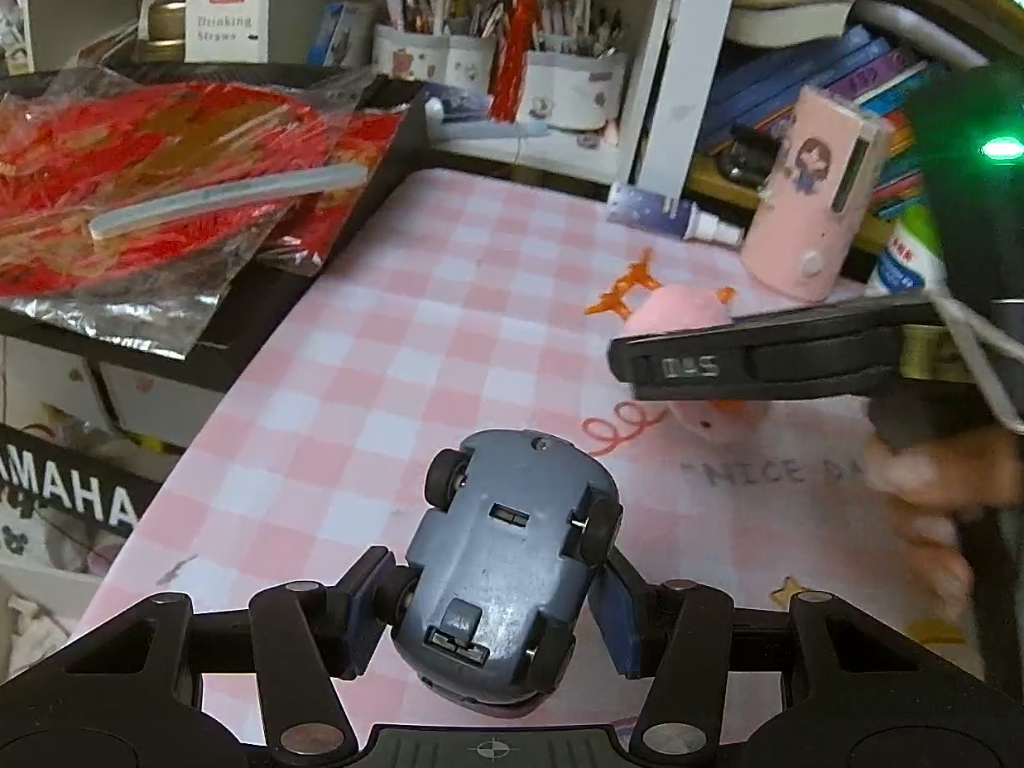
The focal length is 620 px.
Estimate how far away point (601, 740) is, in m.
0.06
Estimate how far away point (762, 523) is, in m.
0.29
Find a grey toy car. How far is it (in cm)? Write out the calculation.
Location: (504, 556)
Opposite edges: (413, 537), (586, 595)
Span in pixels = √((586 - 413)² + (595 - 537)²) = 182 px
Physical span ≈ 3.8 cm
Distance = focal length × physical span / span in pixels = 620 × 3.8 / 182 = 12.9 cm
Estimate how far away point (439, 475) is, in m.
0.13
